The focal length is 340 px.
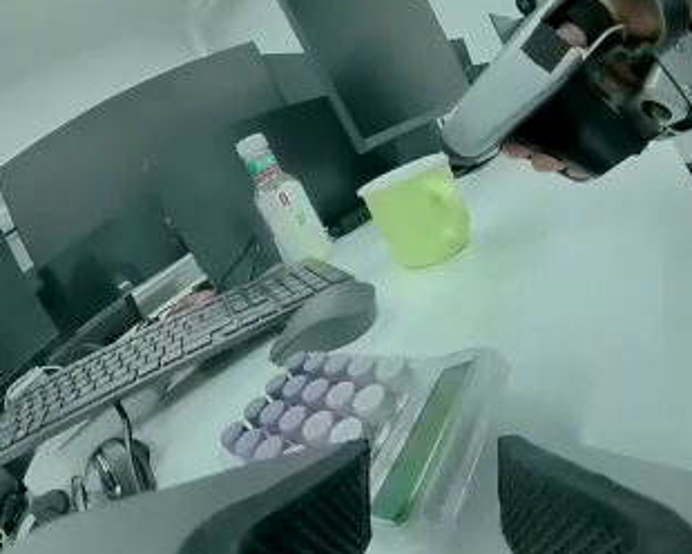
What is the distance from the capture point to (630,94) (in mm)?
134

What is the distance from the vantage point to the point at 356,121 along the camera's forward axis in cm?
48.0

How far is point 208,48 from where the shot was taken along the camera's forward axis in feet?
10.00

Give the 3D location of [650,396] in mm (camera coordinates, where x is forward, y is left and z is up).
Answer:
(93, -116, -49)

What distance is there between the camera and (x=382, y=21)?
0.57 metres

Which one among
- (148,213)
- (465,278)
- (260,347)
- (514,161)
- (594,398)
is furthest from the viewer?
(148,213)

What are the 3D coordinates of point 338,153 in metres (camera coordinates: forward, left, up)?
(0.671, 0.022, 0.251)

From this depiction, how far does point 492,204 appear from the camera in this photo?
37.6cm

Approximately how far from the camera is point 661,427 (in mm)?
81

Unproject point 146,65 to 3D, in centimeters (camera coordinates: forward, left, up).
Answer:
(269.6, 190.0, 186.5)

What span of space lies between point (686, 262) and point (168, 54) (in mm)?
3890

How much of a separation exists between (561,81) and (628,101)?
0.07 metres

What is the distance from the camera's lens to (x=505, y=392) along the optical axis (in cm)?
14.1

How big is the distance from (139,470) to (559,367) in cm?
28.6

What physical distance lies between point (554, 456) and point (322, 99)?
0.72 meters

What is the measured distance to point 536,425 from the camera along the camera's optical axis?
0.385ft

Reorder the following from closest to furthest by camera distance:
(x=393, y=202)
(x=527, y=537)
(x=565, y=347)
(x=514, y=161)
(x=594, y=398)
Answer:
(x=527, y=537)
(x=594, y=398)
(x=565, y=347)
(x=393, y=202)
(x=514, y=161)

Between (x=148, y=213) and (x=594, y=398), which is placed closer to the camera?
(x=594, y=398)

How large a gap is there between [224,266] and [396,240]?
0.32 metres

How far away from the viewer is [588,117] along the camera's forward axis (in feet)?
0.50

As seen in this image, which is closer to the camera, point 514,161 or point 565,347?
point 565,347

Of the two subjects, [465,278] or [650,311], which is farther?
[465,278]

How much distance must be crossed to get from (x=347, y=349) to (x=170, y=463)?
0.17 metres
